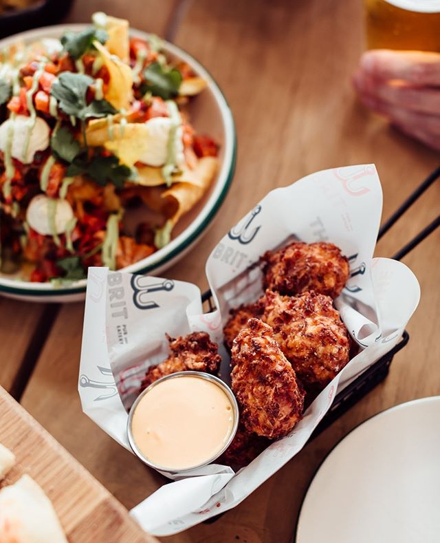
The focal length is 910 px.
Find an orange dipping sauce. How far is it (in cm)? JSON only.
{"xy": [182, 421], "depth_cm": 50.1}
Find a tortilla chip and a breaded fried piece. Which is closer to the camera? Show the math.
Tortilla chip: at (181, 192), depth ≈ 64.8 cm
Breaded fried piece: at (264, 383), depth ≈ 49.5 cm
Comparison: 49.5 < 64.8
Closer: breaded fried piece
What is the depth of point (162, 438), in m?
0.498
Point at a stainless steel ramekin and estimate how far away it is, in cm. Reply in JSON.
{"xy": [176, 377], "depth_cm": 51.9}
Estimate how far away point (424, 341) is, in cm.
61.3
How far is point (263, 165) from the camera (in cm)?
71.8
